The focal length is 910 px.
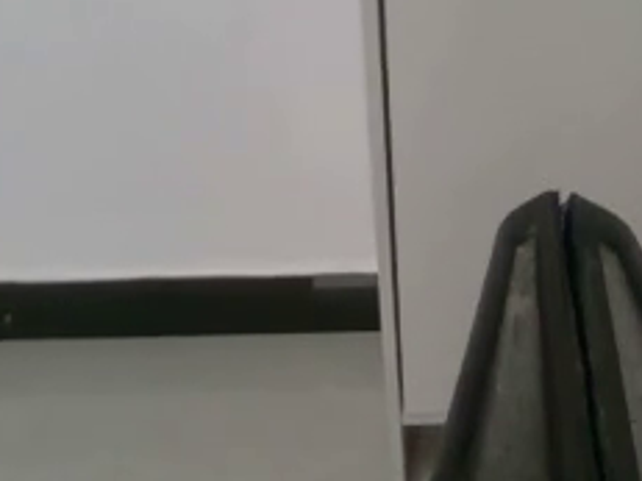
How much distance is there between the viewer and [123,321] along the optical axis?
0.815m

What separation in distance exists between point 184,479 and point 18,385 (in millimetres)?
180

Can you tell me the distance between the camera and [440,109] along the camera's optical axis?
452mm

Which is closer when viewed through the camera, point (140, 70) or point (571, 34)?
point (571, 34)

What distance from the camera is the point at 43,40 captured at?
2.305 feet

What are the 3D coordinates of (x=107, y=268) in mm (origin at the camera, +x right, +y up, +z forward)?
(-176, -24, 799)

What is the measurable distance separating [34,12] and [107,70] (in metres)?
0.061

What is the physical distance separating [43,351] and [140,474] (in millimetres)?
167

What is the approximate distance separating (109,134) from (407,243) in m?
0.327

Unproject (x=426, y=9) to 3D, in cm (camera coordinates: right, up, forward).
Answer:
(5.0, 10.9, 42.5)

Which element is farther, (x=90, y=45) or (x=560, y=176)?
(x=90, y=45)

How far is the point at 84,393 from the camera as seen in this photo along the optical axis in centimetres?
78.4

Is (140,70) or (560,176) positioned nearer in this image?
(560,176)

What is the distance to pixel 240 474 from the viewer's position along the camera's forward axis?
712mm

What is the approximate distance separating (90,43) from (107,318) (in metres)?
0.241

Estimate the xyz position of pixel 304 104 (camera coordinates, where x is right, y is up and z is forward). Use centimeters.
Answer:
(-1.1, 10.5, 71.0)

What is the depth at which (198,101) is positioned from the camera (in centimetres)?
71.6

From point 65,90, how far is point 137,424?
26.7 centimetres

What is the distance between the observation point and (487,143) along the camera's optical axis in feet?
1.517

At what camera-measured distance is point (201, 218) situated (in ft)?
2.525

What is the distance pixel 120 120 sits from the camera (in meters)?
0.731
